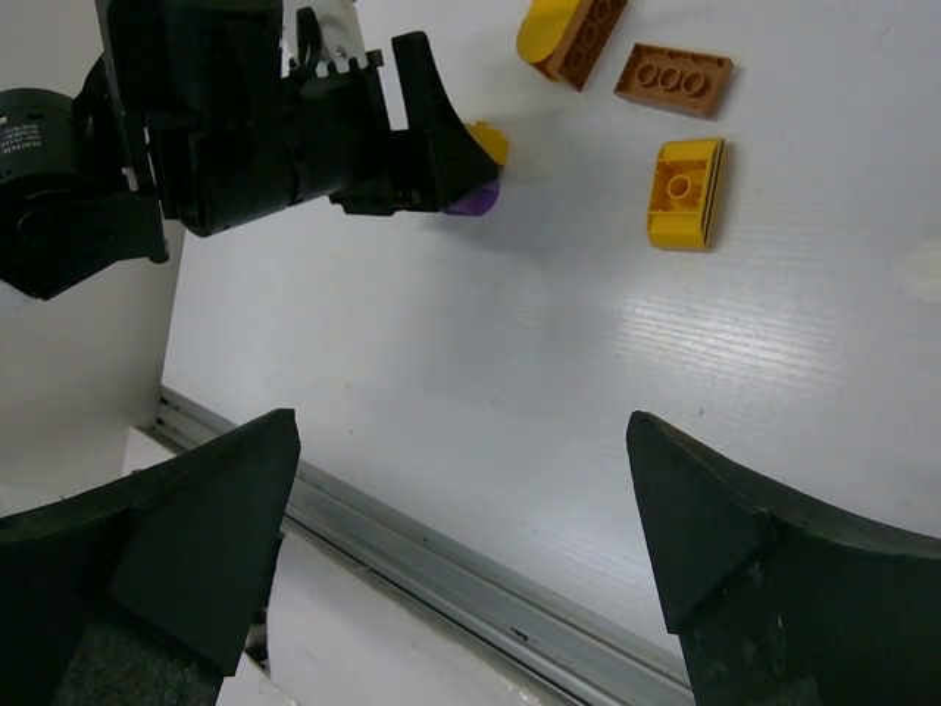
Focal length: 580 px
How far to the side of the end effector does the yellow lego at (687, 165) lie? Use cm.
Close to 11.7 cm to the right.

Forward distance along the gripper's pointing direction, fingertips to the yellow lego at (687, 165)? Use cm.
About 20.2 cm.

